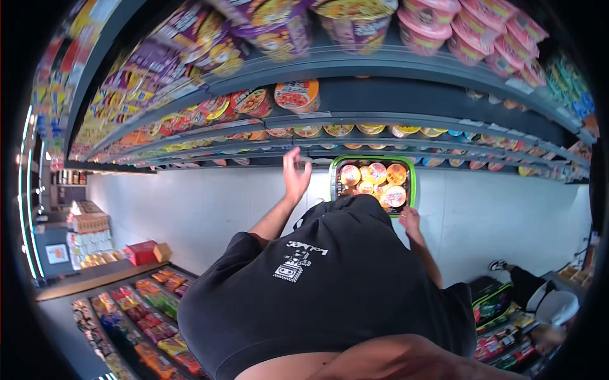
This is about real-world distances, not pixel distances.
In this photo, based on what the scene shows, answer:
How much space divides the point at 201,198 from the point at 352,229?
2.023 meters

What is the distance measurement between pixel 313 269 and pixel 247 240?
8.79 inches

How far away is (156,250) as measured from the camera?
77.58 inches

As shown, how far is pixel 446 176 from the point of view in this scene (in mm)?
1346

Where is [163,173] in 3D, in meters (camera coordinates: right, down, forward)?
(-2.103, -0.186, 2.210)

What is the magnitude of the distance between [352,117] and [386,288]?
1.645 feet

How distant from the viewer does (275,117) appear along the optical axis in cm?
65.4

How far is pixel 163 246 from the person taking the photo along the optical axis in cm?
211.0

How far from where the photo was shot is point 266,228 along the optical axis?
0.522 metres

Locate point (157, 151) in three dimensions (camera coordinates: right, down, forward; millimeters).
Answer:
(-1125, -259, 1095)

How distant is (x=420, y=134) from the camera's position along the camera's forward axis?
0.746 meters

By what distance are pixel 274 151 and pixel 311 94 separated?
0.827 m

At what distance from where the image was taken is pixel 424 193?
4.708 ft

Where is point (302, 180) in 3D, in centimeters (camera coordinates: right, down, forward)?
(-2.1, -1.8, 58.7)

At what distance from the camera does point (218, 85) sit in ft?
1.176

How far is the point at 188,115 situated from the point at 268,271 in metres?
0.670

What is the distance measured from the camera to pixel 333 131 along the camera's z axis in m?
0.786
